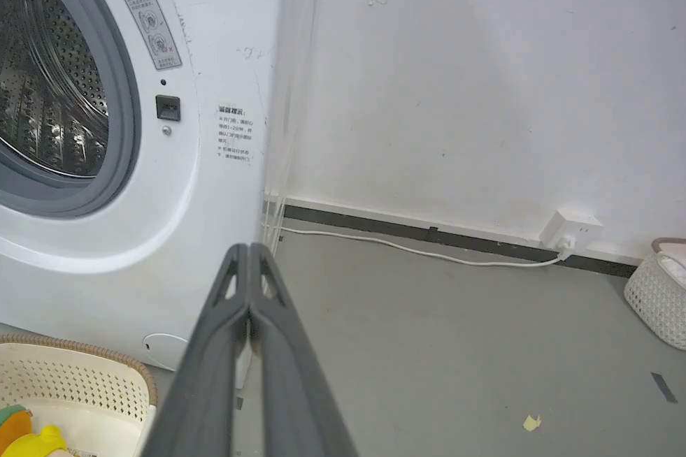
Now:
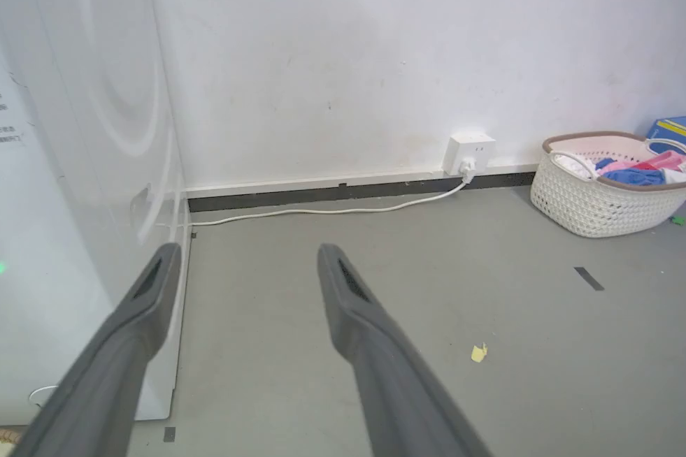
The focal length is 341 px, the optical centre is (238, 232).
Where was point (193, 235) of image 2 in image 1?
[280, 238]
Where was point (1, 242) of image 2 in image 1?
[194, 222]
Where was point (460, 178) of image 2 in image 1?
[556, 253]
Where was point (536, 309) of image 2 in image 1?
[599, 400]
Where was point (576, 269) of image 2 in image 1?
[653, 375]
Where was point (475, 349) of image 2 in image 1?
[529, 418]
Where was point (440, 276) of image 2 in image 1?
[511, 342]
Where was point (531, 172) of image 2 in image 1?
[632, 266]
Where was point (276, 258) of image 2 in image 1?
[354, 280]
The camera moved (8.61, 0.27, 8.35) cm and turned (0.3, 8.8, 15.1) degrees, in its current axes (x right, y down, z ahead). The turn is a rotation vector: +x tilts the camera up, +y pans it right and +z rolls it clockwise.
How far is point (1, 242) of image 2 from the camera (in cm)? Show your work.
Match in image 1: (194, 222)
Lens distortion: small
With the camera's turn undone = (194, 222) rotated by (-0.3, -8.8, -15.1) degrees = (139, 243)
Shift in x = 139 - 1 = 138 px
Pixels from centre = 139 - 238 = -99 px
Depth = (focal length * move right - pixels from centre * move ahead) / shift = (341 * 8.61 - (-99) * 8.35) / 138 = (2936.01 - (-826.65)) / 138 = 3762.66 / 138 = 27.3 cm
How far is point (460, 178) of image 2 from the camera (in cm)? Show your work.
Match in image 1: (556, 253)
Lens distortion: too large to triangulate
Depth ≈ 85.5 cm
